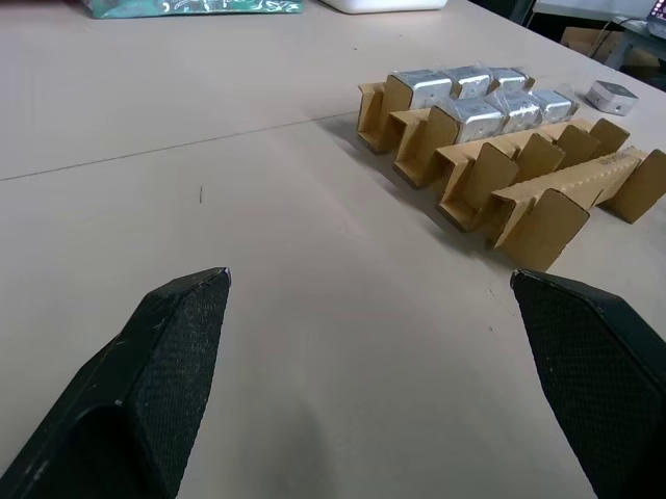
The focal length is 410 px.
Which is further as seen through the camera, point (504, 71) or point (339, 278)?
point (504, 71)

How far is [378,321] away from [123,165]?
153mm

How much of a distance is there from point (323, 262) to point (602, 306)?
135 millimetres

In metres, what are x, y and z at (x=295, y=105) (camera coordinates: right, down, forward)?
(-0.028, -0.110, 0.304)

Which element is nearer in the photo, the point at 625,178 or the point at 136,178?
the point at 136,178

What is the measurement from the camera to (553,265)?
0.780 ft

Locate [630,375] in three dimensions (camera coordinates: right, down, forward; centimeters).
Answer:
(4.6, 1.9, 6.2)

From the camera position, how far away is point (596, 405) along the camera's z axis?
70 millimetres

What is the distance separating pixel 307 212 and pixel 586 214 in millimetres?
138

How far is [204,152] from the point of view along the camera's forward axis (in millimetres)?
237

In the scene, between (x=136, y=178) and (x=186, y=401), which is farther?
(x=136, y=178)

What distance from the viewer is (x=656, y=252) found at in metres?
0.277

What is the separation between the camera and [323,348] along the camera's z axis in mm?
160

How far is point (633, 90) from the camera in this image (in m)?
0.567

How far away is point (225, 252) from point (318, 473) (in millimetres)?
101

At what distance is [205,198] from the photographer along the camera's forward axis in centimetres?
20.9

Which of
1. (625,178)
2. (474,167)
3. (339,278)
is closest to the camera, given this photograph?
(339,278)

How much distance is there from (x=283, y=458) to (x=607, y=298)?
0.102 m

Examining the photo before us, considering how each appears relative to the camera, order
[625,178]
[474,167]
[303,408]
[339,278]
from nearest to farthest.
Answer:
[303,408] < [339,278] < [474,167] < [625,178]

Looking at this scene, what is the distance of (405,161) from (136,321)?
0.235 m

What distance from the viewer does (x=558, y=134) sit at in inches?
11.77

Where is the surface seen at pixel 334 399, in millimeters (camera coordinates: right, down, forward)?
(1, 53, 147)

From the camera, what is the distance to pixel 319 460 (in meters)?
0.131
